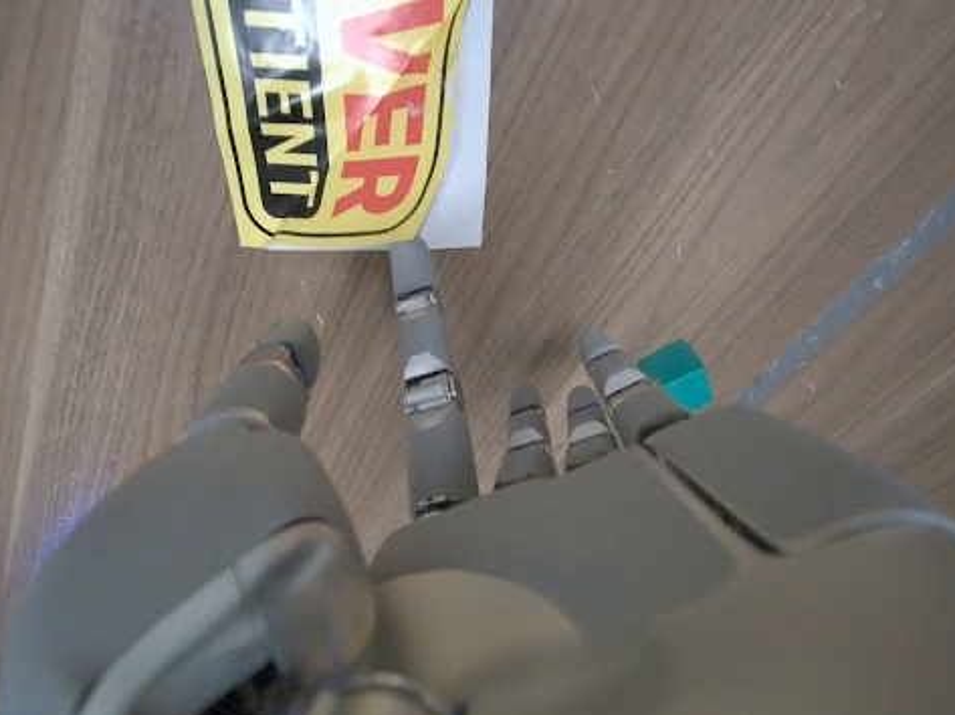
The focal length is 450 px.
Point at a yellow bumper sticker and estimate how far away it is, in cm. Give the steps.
Location: (330, 69)
Edges: (217, 124), (449, 124)
Size in the image = 449 - 217 = 232 px
Actual size ~ 9.3 cm
Distance from the camera = focal length * actual size / size in the image = 450 * 9.3 / 232 = 18.0 cm
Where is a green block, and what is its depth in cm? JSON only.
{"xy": [675, 366], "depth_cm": 23.6}
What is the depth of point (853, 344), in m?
0.257
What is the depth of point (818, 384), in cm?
27.1
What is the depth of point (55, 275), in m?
0.208
